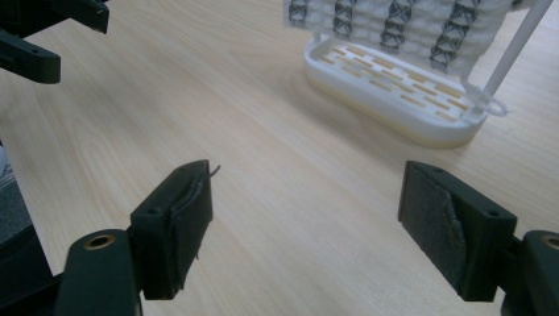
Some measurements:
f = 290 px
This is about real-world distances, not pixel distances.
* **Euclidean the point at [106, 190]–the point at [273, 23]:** 0.270m
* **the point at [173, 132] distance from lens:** 0.265m
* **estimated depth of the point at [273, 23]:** 0.359m
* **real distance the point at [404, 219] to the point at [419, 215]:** 0.011m
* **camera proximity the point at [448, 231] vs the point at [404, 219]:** the point at [448, 231]
